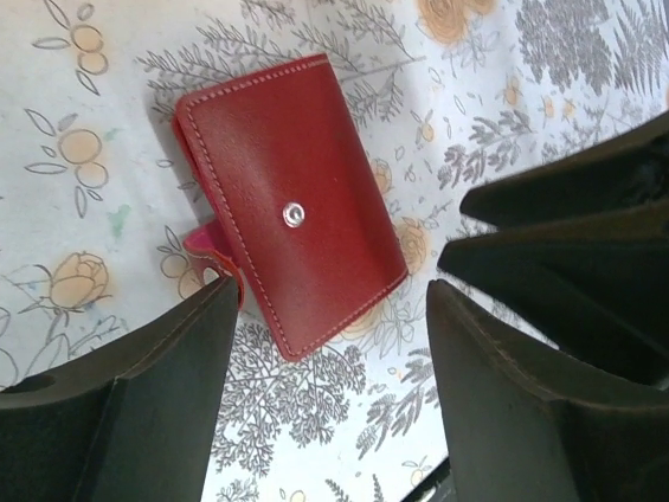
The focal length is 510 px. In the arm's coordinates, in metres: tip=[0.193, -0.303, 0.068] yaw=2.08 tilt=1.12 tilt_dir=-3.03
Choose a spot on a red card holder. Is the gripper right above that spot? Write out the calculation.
Red card holder: pixel (301, 230)
Spot straight below the gripper: (258, 284)
Gap right in the picture ≈ 0.018 m
Gap up in the picture ≈ 0.021 m
Picture right, in the arm's axes = (cos(yaw), sin(yaw)) = (cos(2.08), sin(2.08)) = (-0.487, 0.873)
Picture up, in the arm's axes = (-sin(yaw), cos(yaw)) = (-0.873, -0.487)
Move = gap right × picture right + gap up × picture up = 0.018 × (-0.487, 0.873) + 0.021 × (-0.873, -0.487) = (-0.027, 0.005) m
New position = tip + move = (0.193, -0.303) + (-0.027, 0.005) = (0.166, -0.298) m
Distance to move = √((-0.027)² + 0.005²) = 0.027 m
Lined up (within 0.02 m)? 0.027 ≥ 0.02, so no
